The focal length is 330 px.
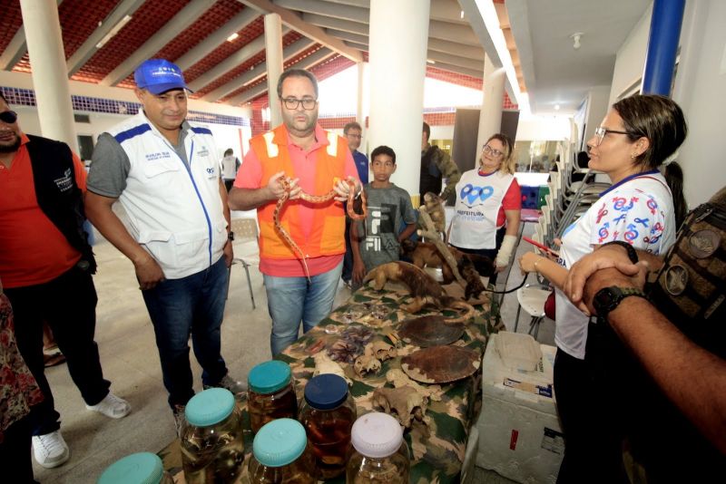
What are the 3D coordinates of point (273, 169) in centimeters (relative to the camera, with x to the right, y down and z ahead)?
(-49, -40, 178)

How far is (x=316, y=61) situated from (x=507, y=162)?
16392mm

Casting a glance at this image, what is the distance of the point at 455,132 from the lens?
11.3m

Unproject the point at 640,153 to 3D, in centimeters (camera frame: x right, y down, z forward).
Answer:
(103, -33, 120)

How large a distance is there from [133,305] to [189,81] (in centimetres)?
1453

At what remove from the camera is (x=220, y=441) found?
78 cm

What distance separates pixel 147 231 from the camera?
1692 millimetres

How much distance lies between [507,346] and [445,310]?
39 cm

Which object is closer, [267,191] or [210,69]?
[267,191]

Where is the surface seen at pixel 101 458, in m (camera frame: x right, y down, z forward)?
(-1.53, 1.27, 1.90)

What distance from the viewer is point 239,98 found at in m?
18.2

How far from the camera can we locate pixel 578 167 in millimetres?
4125

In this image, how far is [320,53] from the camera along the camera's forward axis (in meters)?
16.2

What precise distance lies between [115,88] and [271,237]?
16.5m

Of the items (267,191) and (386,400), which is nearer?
(386,400)

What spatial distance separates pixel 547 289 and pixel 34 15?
28.7 feet

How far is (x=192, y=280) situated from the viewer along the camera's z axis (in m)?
1.84

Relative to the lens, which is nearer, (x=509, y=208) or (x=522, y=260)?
(x=522, y=260)

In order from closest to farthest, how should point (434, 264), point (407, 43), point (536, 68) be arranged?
point (434, 264) < point (407, 43) < point (536, 68)

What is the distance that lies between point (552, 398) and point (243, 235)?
12.0 feet

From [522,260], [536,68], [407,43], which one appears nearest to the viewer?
[522,260]

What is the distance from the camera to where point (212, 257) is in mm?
1920

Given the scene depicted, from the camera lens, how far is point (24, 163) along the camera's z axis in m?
1.69
